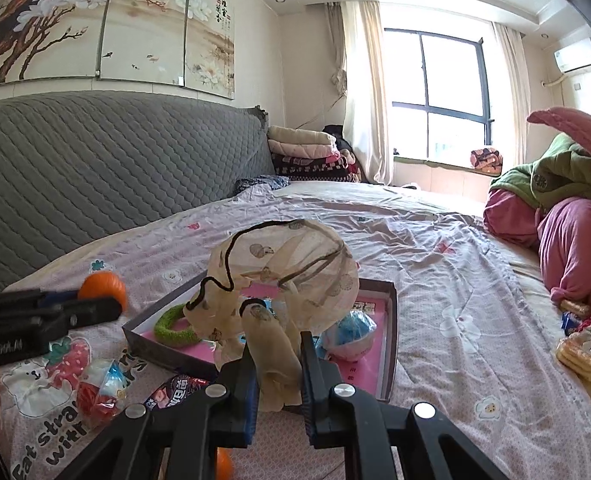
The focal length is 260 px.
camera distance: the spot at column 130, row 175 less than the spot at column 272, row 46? yes
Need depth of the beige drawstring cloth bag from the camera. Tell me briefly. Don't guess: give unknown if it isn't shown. I'd say 11.9 cm.
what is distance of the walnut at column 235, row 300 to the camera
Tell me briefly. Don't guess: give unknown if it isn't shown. unknown
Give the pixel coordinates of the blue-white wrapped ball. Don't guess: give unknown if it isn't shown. column 348, row 332
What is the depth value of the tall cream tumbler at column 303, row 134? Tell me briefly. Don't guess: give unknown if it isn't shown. unknown
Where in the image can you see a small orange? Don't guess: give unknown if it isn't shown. column 224, row 465
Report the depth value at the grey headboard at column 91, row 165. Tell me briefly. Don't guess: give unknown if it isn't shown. Estimated at 65.9 cm.
